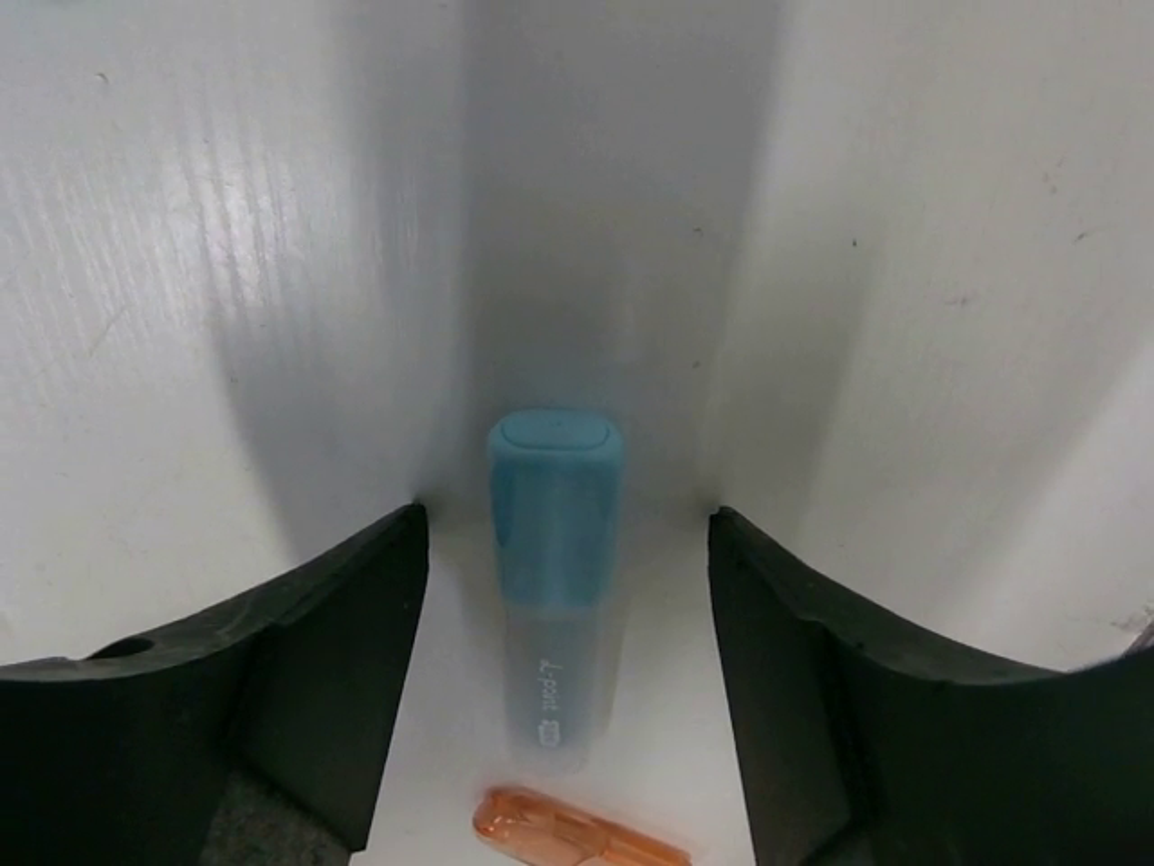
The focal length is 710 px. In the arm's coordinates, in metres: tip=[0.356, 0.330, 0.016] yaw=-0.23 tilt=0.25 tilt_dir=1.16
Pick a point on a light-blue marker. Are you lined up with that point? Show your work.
Light-blue marker: pixel (556, 578)
Going straight down, the gripper lands at: (565, 518)
Gap right in the picture ≈ -0.002 m
Gap up in the picture ≈ -0.001 m
Picture right, in the arm's axes = (cos(yaw), sin(yaw)) = (cos(-0.23), sin(-0.23)) = (0.974, -0.228)
Picture up, in the arm's axes = (-sin(yaw), cos(yaw)) = (0.228, 0.974)
Move = gap right * picture right + gap up * picture up = -0.002 * (0.974, -0.228) + (-0.001) * (0.228, 0.974) = (-0.002, -0.001) m
New position = tip + move = (0.356, 0.330) + (-0.002, -0.001) = (0.354, 0.329) m
Length of the move = sqrt((-0.002)^2 + (-0.001)^2) = 0.002 m
Lined up (within 0.02 m)? 0.002 < 0.02, so yes
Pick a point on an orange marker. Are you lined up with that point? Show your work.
Orange marker: pixel (577, 830)
Going straight down, the gripper lands at: (565, 518)
Gap right in the picture ≈ 0.000 m
Gap up in the picture ≈ -0.131 m
Picture right, in the arm's axes = (cos(yaw), sin(yaw)) = (cos(-0.23), sin(-0.23)) = (0.974, -0.228)
Picture up, in the arm's axes = (-sin(yaw), cos(yaw)) = (0.228, 0.974)
Move = gap right * picture right + gap up * picture up = 0.000 * (0.974, -0.228) + (-0.131) * (0.228, 0.974) = (-0.030, -0.128) m
New position = tip + move = (0.356, 0.330) + (-0.030, -0.128) = (0.326, 0.202) m
Length of the move = sqrt((-0.030)^2 + (-0.128)^2) = 0.131 m
Lined up (within 0.02 m)? 0.131 >= 0.02, so no
